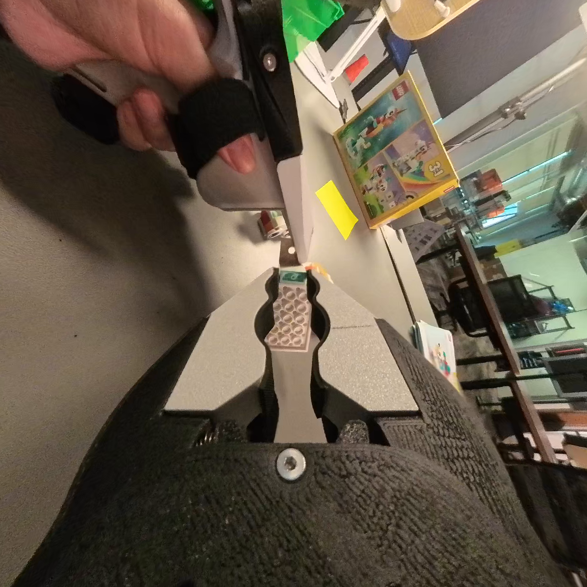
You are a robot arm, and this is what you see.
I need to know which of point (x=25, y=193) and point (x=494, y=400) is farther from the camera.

Point (x=494, y=400).

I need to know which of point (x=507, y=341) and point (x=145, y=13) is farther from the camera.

Point (x=507, y=341).

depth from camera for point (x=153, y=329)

130 mm.

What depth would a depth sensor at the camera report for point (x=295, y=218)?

142 mm.

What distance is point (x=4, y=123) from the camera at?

113 mm.

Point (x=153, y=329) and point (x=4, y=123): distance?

114 mm.

